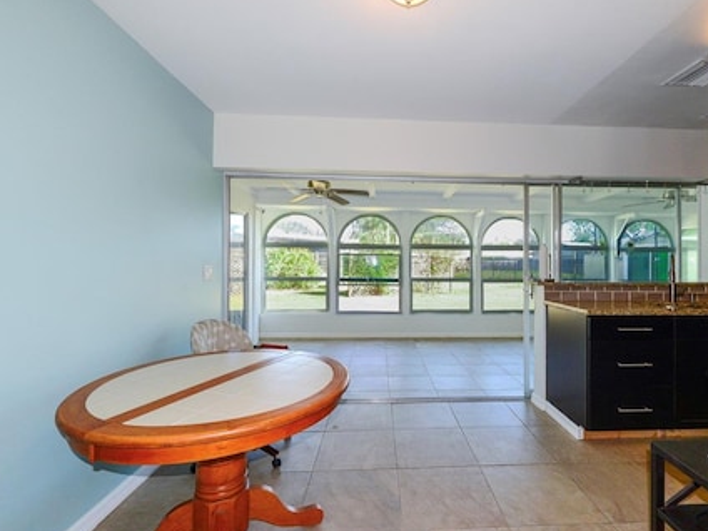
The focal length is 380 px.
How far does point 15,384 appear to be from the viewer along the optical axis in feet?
5.38

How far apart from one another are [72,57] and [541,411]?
386 centimetres

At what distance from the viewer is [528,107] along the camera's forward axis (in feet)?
9.47

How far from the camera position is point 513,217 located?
6.60m

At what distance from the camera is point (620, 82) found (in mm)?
2421

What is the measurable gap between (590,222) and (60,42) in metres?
4.05

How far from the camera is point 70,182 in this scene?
74.5 inches

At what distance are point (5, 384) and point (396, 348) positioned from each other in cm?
491

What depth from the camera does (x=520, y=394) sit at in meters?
3.56

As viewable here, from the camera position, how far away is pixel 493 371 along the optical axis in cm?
451

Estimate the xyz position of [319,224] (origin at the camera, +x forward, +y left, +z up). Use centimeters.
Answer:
(710, 53, 75)

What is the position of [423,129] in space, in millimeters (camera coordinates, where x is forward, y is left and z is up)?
(3279, -642, 1185)

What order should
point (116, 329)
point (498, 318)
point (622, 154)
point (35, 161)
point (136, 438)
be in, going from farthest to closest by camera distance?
1. point (498, 318)
2. point (622, 154)
3. point (116, 329)
4. point (35, 161)
5. point (136, 438)

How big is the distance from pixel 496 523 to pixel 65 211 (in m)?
2.46

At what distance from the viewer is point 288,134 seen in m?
3.36

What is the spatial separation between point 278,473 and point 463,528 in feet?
3.81

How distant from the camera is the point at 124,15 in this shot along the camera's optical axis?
2.10m

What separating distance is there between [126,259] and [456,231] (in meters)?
5.68

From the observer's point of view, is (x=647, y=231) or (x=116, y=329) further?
(x=647, y=231)

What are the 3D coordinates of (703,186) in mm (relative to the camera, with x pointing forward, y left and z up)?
(3152, -3277, 741)

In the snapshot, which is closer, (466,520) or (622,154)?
(466,520)

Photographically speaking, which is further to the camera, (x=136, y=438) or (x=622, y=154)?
(x=622, y=154)

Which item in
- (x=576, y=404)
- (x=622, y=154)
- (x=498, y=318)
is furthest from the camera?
(x=498, y=318)
